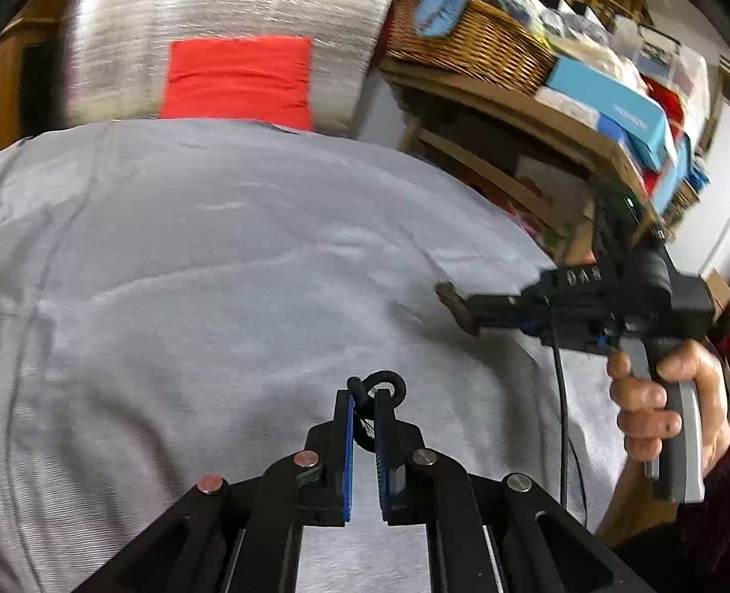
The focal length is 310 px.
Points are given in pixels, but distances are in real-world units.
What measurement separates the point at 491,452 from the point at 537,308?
0.343 feet

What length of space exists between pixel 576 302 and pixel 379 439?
0.142 m

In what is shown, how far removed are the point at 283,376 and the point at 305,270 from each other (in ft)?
0.351

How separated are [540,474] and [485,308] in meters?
0.137

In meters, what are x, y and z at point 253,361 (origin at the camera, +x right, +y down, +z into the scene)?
(-0.074, 0.042, 0.193)

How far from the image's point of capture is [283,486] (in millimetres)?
62

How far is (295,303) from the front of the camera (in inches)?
9.39

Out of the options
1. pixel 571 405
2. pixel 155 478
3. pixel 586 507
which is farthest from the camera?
pixel 571 405

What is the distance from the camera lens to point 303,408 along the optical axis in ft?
0.585

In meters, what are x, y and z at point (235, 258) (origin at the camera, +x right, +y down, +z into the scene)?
(-0.117, -0.035, 0.261)

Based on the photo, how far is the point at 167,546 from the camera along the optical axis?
0.039m

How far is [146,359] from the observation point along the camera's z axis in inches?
6.67

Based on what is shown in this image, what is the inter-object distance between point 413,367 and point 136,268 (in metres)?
0.258

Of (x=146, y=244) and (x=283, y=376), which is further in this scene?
(x=146, y=244)

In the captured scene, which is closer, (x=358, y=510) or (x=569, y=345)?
(x=358, y=510)

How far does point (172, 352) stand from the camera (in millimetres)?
179

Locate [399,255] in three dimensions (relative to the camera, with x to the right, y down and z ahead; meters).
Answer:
(0.037, -0.045, 0.331)

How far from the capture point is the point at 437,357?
23.4cm

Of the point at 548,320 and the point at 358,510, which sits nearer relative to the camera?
the point at 358,510

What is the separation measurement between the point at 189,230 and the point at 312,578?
0.317m

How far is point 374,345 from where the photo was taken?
0.748 ft

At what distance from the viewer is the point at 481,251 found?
40.2 centimetres

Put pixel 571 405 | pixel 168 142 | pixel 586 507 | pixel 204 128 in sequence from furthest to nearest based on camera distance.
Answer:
1. pixel 204 128
2. pixel 168 142
3. pixel 571 405
4. pixel 586 507
